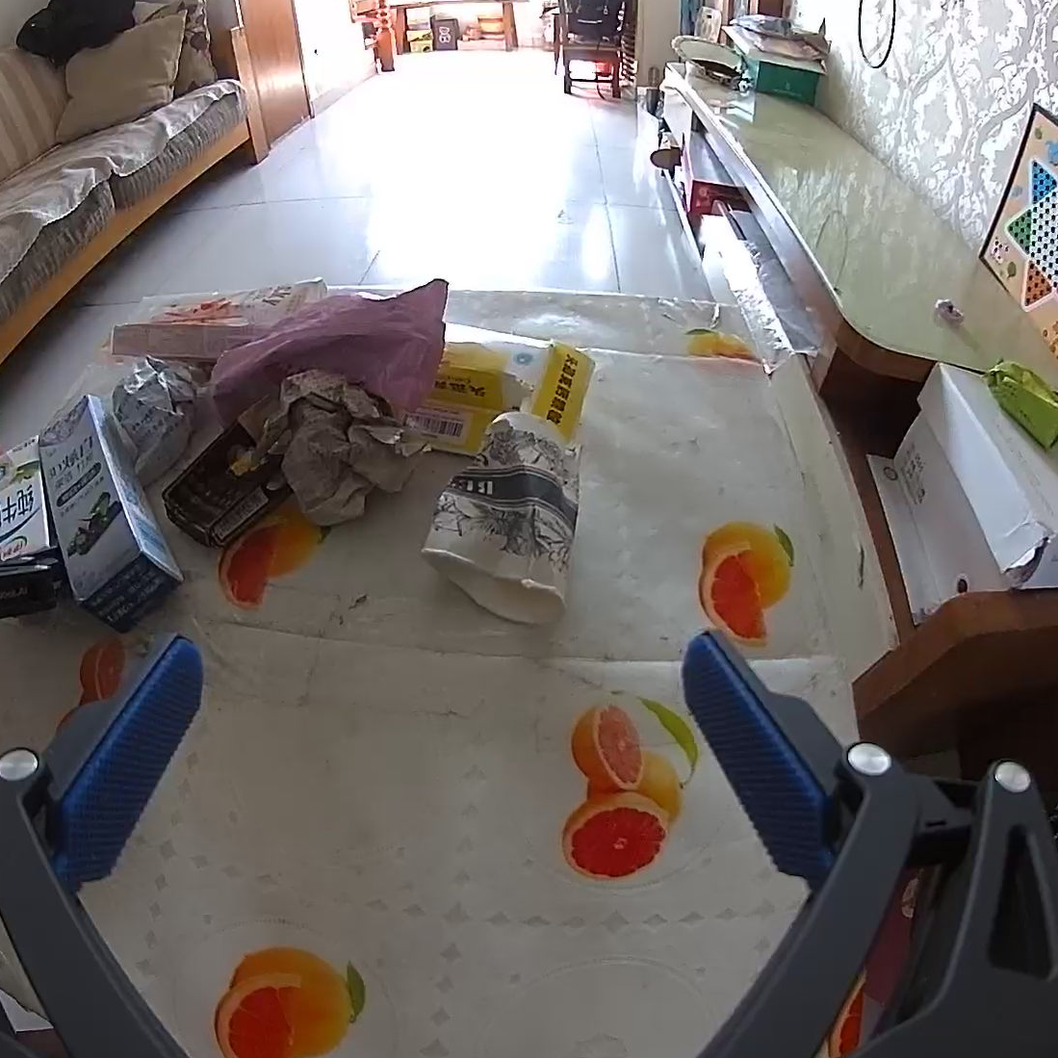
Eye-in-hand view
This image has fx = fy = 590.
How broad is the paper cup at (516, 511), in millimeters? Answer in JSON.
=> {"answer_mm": 67}
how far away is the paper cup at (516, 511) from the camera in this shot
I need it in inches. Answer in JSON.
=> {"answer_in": 11}
